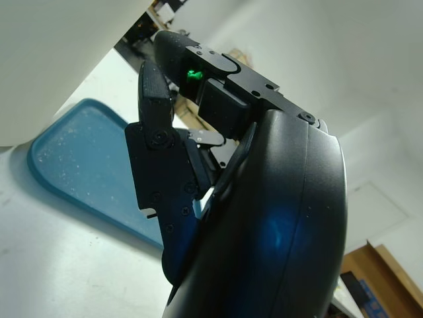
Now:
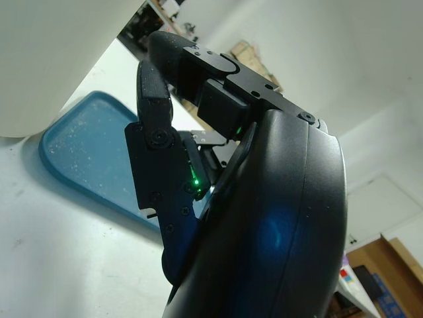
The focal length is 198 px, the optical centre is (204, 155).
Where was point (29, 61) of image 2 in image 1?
[21, 76]
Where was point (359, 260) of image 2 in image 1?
[346, 266]
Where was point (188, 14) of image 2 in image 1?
[183, 21]
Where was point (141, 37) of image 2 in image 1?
[135, 41]
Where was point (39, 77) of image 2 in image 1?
[31, 90]
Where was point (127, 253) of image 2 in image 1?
[114, 262]
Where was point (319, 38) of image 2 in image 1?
[309, 49]
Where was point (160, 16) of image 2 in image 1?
[155, 21]
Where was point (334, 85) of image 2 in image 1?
[323, 95]
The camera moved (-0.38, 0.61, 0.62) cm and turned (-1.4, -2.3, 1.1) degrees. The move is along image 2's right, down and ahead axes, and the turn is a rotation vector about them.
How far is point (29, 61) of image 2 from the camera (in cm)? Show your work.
Same point in image 1: (21, 76)
Lens distortion: small
Without the rotation = (21, 76) rotated by (1.4, 2.3, -1.1) degrees = (32, 77)
Parallax in y = 77 - 61 = 16 px
Pixels from centre = 77 - 155 = -78 px
Depth = (focal length * move down - pixels from centre * move ahead) / parallax = (198 * 0.61 - (-78) * 0.62) / 16 = (120.78 - (-48.36)) / 16 = 169.14 / 16 = 10.6 cm
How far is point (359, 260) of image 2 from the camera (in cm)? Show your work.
Same point in image 1: (346, 266)
Lens distortion: small
Without the rotation = (346, 266) rotated by (1.4, 2.3, -1.1) degrees = (359, 260)
Parallax in x = 359 - 359 = 0 px, too small to triangulate
Depth by eye ≈ 264.2 cm
